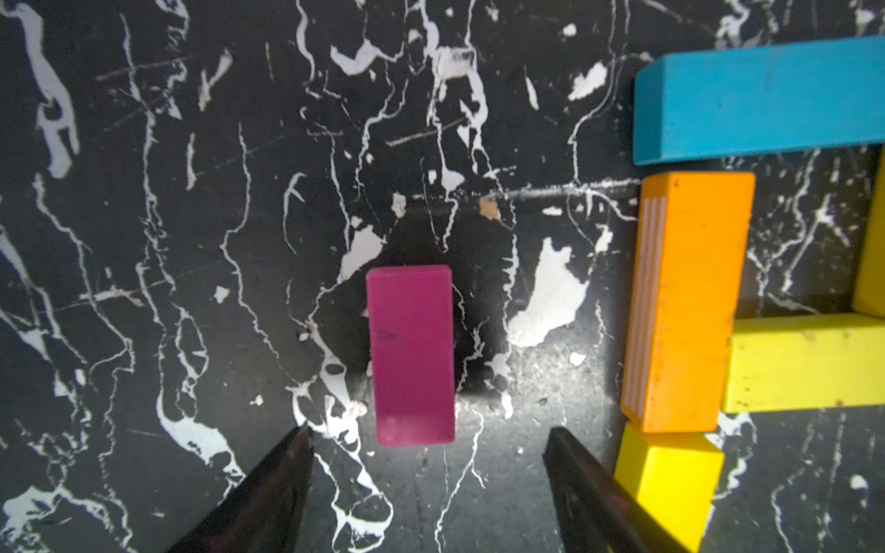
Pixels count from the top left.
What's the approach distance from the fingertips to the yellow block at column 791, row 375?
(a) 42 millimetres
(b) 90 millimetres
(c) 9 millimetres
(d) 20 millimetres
d

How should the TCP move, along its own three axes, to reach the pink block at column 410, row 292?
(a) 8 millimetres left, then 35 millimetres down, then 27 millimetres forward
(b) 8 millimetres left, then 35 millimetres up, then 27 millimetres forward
b

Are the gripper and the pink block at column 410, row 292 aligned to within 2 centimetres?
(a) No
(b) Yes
a

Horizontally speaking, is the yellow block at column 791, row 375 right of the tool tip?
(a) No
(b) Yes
b

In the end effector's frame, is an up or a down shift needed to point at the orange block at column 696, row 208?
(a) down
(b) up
b

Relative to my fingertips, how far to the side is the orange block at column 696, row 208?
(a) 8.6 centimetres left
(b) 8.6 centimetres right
b

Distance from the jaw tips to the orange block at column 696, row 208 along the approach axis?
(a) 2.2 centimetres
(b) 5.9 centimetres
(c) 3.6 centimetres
c

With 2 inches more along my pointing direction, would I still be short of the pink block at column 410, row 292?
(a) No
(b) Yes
a

